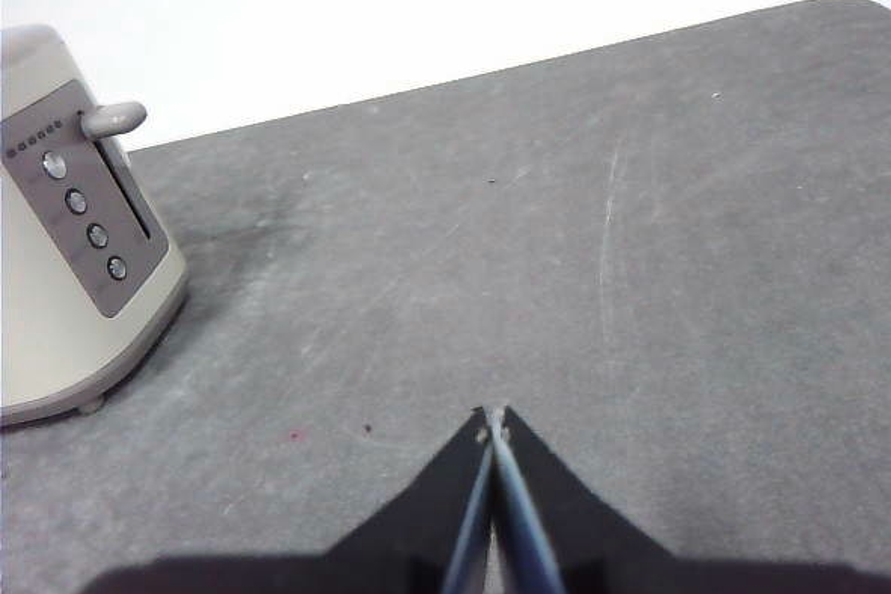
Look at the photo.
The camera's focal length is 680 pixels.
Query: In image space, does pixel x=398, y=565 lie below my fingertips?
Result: Yes.
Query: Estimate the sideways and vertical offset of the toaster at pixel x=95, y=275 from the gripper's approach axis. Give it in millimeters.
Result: Go 211 mm to the left and 49 mm down.
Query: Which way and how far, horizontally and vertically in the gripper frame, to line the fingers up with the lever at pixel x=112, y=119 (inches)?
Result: In gripper coordinates, pointing the fingers straight at the lever at pixel x=112, y=119 calls for a shift of 8.0 in to the left and 1.1 in up.
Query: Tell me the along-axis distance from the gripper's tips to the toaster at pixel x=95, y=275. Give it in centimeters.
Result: Approximately 23.6 cm.
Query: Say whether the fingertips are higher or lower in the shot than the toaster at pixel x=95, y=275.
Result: The fingertips are lower in the shot.
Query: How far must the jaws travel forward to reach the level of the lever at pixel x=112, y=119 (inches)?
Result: The lever at pixel x=112, y=119: 10.5 in.
